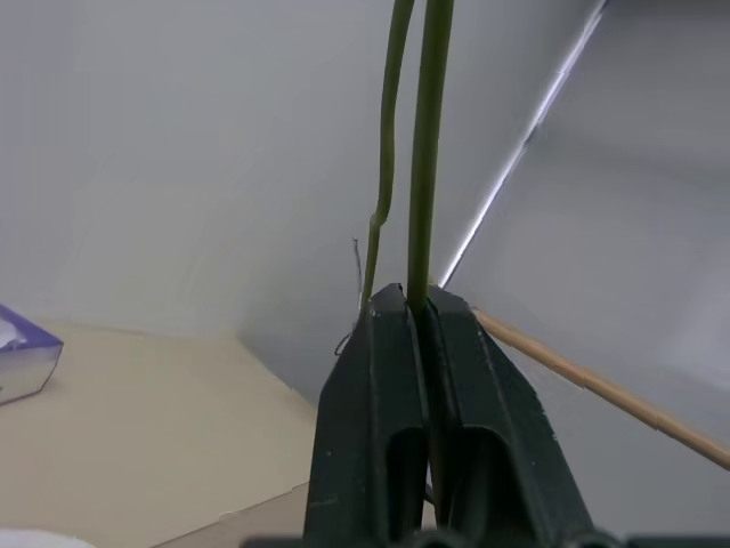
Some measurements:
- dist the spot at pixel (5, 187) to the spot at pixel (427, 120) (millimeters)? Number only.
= 594
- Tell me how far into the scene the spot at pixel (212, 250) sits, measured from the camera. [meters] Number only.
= 0.771
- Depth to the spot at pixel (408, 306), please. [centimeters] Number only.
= 8.3
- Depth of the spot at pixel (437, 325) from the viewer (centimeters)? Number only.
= 7.4
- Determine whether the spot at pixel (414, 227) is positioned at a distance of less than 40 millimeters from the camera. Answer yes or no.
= no
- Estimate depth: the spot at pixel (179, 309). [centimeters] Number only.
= 77.9
